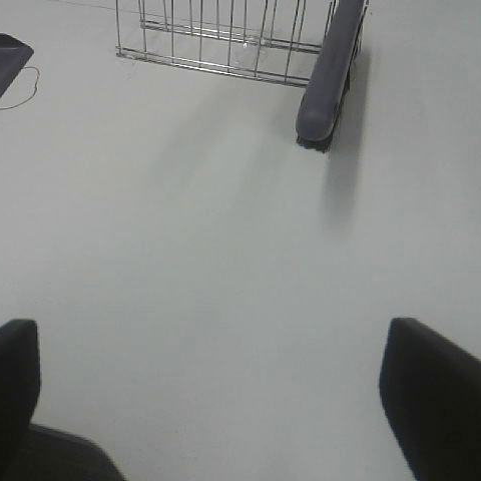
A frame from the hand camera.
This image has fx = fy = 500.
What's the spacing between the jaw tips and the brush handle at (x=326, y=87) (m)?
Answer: 0.338 metres
